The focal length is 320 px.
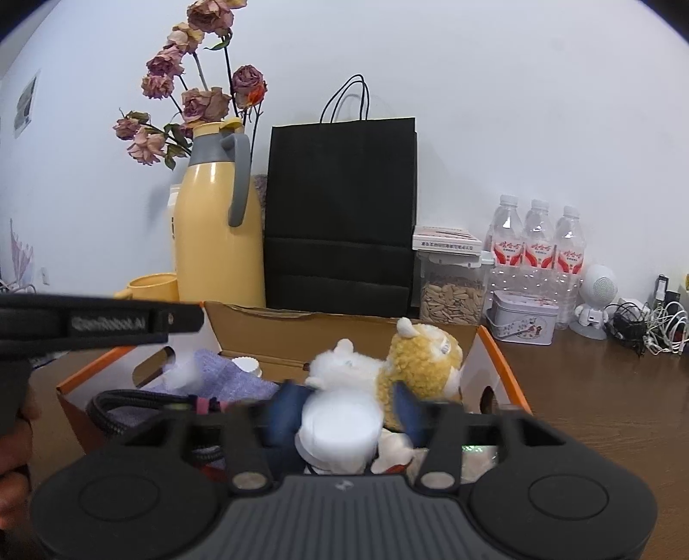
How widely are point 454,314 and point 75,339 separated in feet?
1.530

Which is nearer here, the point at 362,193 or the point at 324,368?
the point at 324,368

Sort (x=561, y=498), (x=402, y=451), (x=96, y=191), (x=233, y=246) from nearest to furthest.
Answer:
(x=561, y=498) → (x=402, y=451) → (x=233, y=246) → (x=96, y=191)

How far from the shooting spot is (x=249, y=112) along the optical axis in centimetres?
37.2

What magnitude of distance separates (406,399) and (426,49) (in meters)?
0.647

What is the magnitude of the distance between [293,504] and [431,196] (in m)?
0.579

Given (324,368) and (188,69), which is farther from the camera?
(188,69)

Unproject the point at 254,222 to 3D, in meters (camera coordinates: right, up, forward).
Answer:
(-0.131, 0.126, 0.436)

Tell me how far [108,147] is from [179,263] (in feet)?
2.388

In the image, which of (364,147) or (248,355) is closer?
(248,355)

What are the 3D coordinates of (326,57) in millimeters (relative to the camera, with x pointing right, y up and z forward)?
(-38, 515, 499)

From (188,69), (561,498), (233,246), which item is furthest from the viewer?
(188,69)

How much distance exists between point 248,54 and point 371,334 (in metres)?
0.681

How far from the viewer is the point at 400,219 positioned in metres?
0.462

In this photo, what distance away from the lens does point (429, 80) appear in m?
0.472

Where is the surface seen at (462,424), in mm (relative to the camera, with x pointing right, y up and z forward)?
(32, -31, 79)

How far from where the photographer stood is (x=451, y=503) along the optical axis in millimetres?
48

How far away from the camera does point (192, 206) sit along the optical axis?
0.390m

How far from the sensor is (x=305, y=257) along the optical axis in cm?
52.7

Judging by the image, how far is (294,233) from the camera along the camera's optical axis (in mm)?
524

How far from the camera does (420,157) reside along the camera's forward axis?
1.736ft

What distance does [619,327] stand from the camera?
446 millimetres

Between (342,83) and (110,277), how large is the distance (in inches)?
35.74
